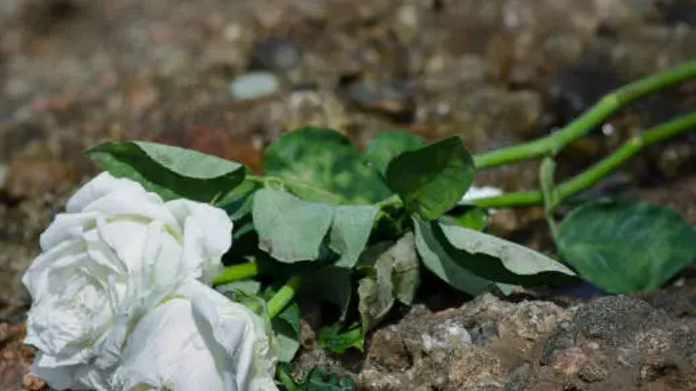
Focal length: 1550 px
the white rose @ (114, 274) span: 3.2 in
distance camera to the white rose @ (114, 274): 22.1 in
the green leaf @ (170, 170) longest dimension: 2.4 in
